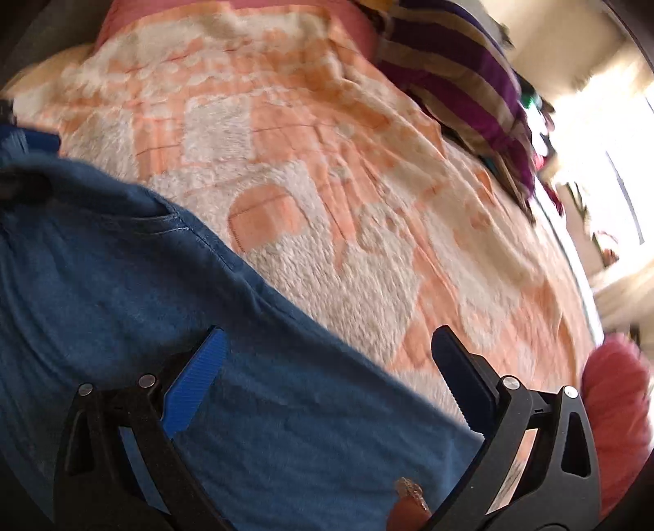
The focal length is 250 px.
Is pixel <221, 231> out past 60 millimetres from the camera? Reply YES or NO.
YES
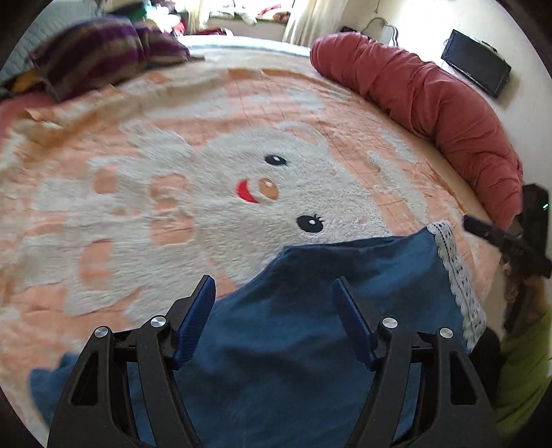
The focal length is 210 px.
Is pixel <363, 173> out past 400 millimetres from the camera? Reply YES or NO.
NO
